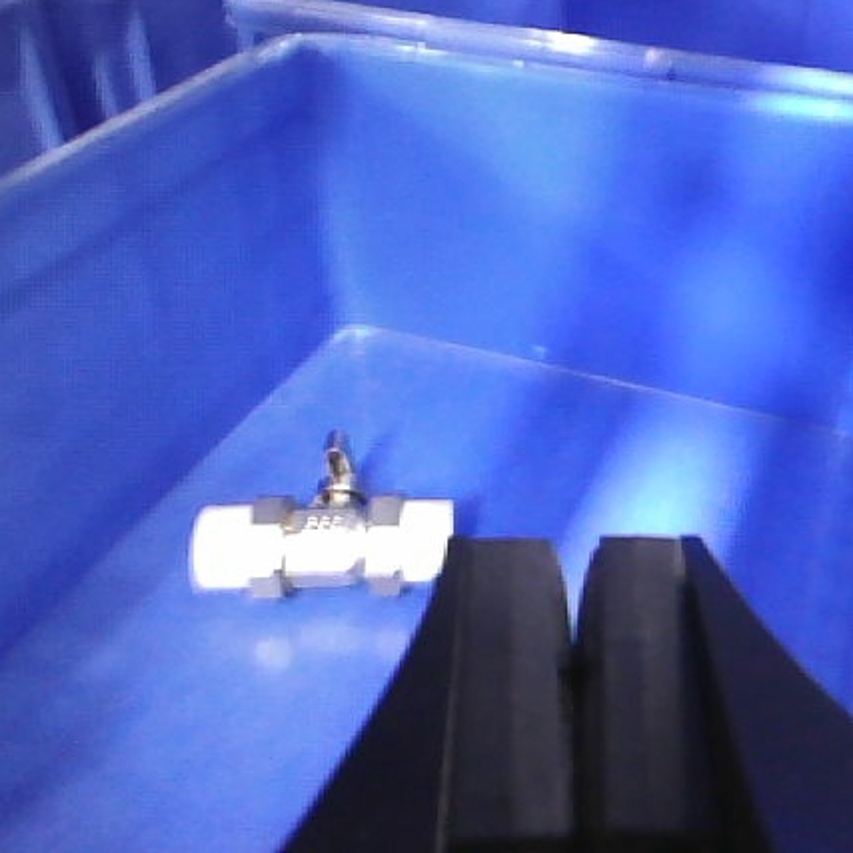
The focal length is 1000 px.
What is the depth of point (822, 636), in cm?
37.5
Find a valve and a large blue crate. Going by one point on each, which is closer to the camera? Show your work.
Valve: pixel (274, 548), depth ≈ 37.0 cm
Large blue crate: pixel (2, 108), depth ≈ 49.2 cm
Depths: 37.0 < 49.2
Closer: valve
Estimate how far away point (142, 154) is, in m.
0.377
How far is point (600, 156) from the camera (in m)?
0.438
